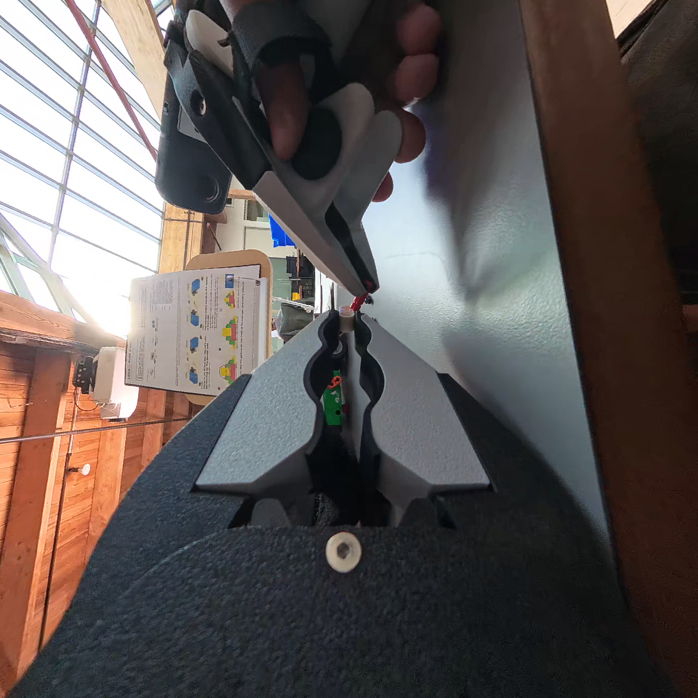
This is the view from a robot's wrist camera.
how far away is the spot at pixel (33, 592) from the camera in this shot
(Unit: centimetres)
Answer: 272.3 centimetres
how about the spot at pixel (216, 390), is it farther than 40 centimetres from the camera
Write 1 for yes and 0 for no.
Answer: 1
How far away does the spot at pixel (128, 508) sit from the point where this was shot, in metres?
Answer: 0.060 metres
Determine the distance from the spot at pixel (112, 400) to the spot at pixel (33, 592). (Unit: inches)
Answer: 72.9 inches
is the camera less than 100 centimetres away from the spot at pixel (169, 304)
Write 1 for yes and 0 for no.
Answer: 1
